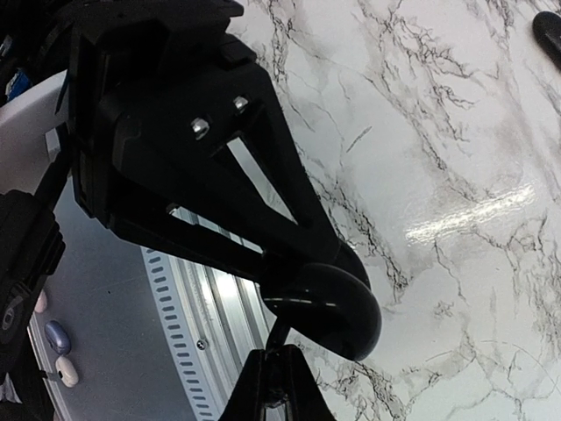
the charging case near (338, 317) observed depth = 8 cm
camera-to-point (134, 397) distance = 32 cm
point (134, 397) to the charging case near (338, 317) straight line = 39 cm
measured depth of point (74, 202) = 37 cm
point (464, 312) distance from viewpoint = 19 cm
